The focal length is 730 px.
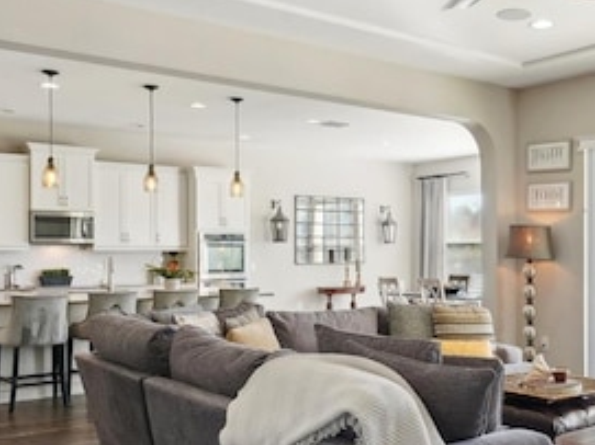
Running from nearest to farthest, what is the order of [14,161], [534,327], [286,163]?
[534,327] < [14,161] < [286,163]

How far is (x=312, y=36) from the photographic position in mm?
5648

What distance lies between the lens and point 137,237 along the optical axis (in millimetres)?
10473

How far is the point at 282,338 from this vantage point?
5495 mm

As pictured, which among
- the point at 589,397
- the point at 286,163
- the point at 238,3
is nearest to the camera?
the point at 589,397

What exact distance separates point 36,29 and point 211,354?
101 inches

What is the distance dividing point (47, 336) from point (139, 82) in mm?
2557

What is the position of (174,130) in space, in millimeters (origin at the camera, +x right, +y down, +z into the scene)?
(-1588, -1239, 10493)

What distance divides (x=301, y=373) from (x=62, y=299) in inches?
183

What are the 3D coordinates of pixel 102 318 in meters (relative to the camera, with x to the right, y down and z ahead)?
(-1.15, 0.60, 4.75)

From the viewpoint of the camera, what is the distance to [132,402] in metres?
4.07

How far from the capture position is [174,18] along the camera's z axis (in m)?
5.36

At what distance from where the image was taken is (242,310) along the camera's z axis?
561cm

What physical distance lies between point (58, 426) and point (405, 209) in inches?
321

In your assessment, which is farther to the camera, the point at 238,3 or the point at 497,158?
the point at 497,158

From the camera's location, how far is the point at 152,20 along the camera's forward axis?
5276 millimetres

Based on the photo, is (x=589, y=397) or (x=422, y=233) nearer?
(x=589, y=397)

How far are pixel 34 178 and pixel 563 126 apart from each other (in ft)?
21.2

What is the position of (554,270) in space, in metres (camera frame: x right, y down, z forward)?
(2.48, 0.47, 6.75)

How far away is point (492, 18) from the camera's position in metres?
5.12

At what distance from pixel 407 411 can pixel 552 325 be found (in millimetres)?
4824

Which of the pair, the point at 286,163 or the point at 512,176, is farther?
the point at 286,163

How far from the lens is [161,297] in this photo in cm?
776
